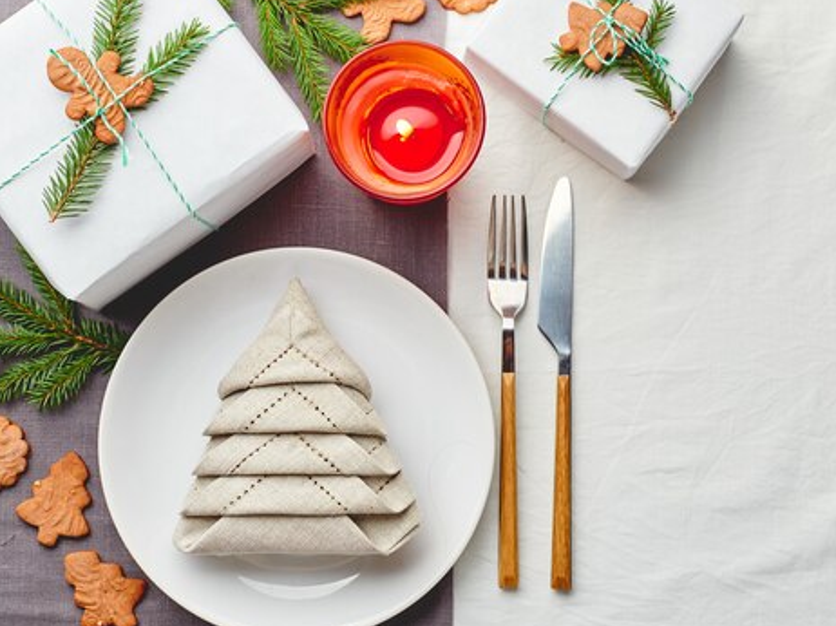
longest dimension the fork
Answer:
It measures roughly 211 millimetres.
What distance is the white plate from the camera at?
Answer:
Close to 839 millimetres.
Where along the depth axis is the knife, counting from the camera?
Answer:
Depth: 849 millimetres.
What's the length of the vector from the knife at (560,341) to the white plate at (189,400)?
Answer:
approx 201 millimetres
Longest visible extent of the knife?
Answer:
220 millimetres, roughly.
